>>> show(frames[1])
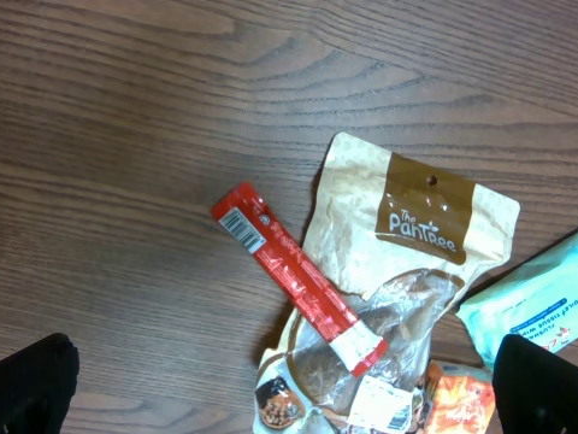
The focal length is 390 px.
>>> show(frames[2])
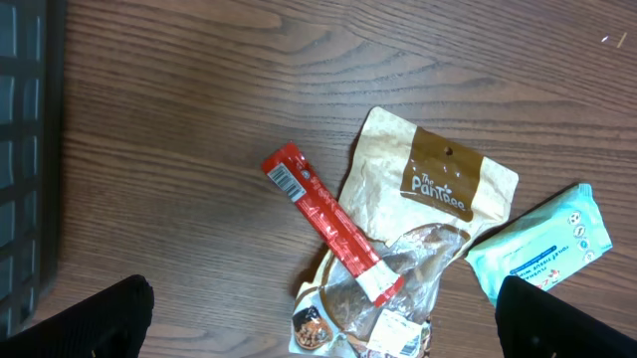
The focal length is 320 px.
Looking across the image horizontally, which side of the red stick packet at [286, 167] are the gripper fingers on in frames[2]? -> Right.
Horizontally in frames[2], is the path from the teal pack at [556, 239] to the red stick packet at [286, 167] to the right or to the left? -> Left.
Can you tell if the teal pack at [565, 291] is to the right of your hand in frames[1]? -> Yes.
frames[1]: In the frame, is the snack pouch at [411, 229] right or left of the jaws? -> Right.
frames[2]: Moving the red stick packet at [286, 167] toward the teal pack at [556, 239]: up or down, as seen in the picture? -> Down.
